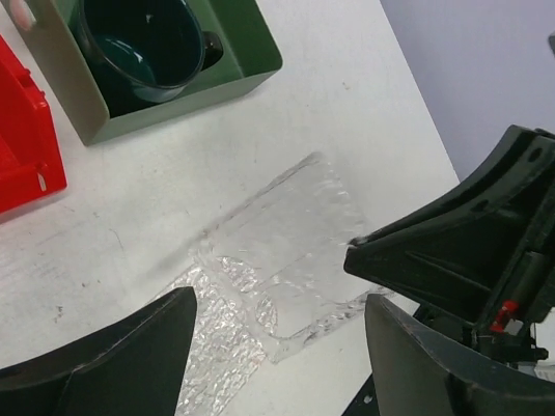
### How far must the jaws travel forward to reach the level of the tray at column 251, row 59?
The forward offset of the tray at column 251, row 59 from the gripper's fingertips along the approach axis is 33.9 centimetres.

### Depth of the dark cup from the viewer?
In camera coordinates, the dark cup has a depth of 34.3 centimetres.

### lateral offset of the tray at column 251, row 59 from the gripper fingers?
The lateral shift required before the jaws line up with the tray at column 251, row 59 is 4.2 centimetres to the left.

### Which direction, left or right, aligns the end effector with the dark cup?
The side of the gripper that the dark cup is on is the left.

